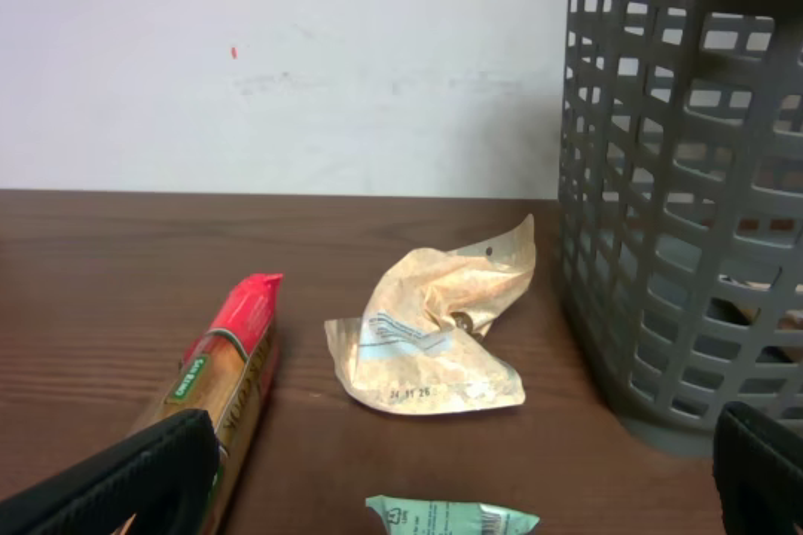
Input: From the wrist camera view, is the beige packet at pixel (415,366) on the gripper's left side?
Output: yes
Input: Along the tool's pointing axis, how far past the tip is the beige packet at pixel (415,366)?
Output: 17.3cm
